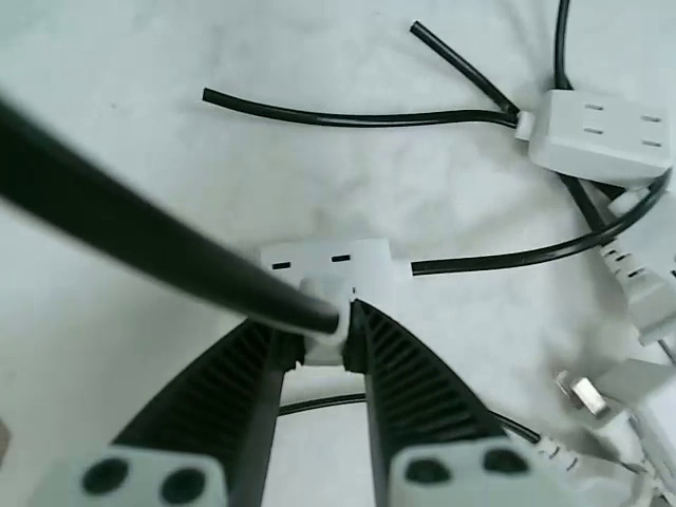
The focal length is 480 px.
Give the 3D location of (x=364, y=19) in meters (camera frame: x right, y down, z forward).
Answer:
(0.015, -0.107, 0.227)

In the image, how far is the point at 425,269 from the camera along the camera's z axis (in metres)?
0.191

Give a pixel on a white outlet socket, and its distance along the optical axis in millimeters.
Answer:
(338, 259), 190 millimeters

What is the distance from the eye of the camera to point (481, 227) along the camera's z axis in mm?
206

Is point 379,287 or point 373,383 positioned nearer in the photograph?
point 373,383

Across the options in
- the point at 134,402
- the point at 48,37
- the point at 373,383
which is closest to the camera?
the point at 373,383

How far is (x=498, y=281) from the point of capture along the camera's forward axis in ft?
0.660

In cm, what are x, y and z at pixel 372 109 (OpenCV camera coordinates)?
(1.8, -6.2, 21.6)

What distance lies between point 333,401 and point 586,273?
0.391 feet

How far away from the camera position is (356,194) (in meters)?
0.206

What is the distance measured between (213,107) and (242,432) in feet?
0.527

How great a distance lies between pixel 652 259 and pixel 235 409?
17.4 centimetres

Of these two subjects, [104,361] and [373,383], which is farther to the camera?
[104,361]

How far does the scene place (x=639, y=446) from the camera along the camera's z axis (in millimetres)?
174

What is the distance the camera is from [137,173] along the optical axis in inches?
7.93

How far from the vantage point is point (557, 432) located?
0.624 ft

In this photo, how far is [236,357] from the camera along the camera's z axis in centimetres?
10.8

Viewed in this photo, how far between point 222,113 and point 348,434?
144 millimetres
